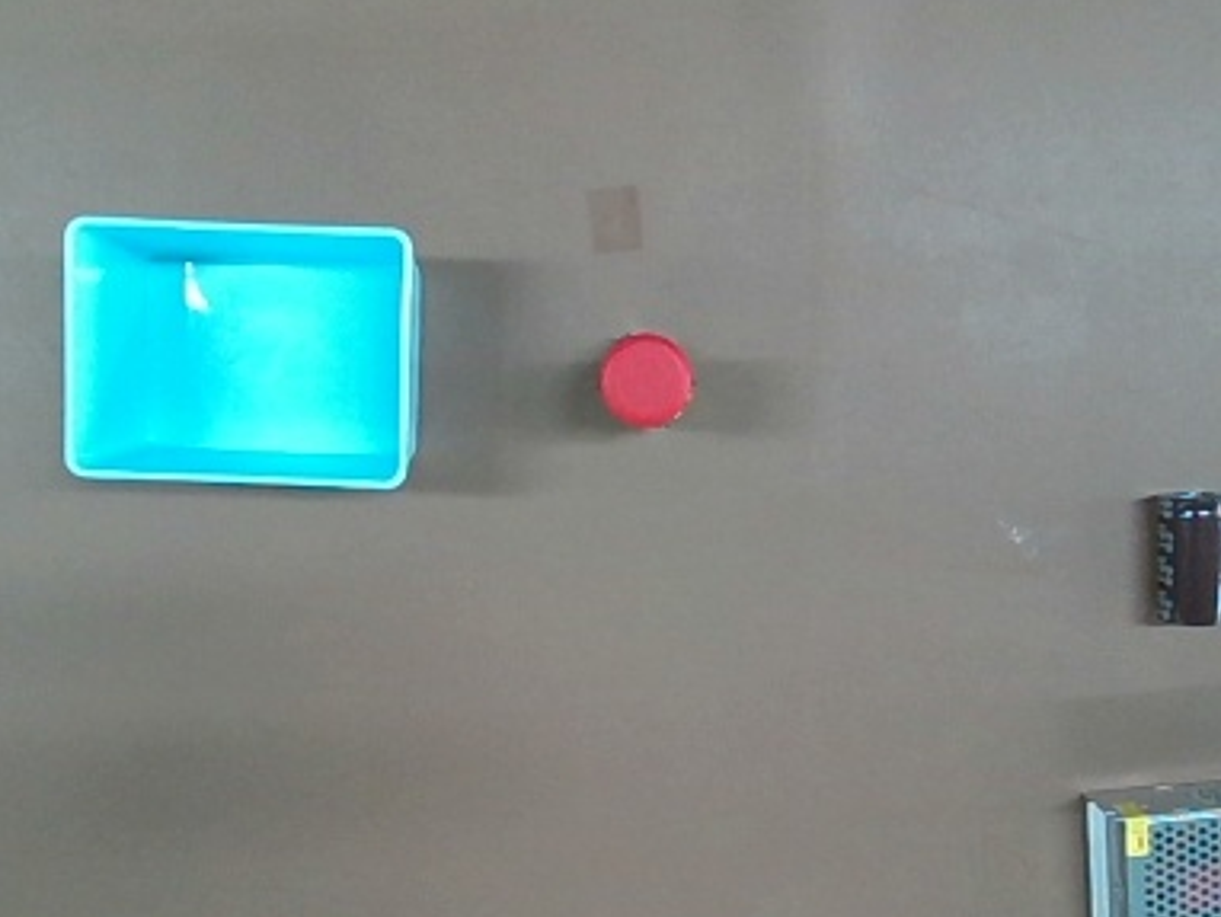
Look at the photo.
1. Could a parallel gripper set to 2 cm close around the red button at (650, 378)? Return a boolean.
false
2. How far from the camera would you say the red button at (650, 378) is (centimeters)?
I'd say 51.5 cm.
